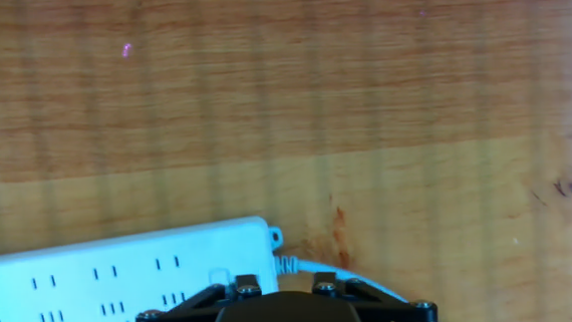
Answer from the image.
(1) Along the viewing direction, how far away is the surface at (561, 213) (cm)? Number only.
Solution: 34.2
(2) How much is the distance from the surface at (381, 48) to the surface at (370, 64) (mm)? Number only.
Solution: 14
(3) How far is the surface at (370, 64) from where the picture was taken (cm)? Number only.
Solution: 32.6
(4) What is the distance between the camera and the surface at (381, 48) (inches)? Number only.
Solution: 12.8
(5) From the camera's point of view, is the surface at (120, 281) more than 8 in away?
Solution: yes
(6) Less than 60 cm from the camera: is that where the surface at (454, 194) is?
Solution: yes
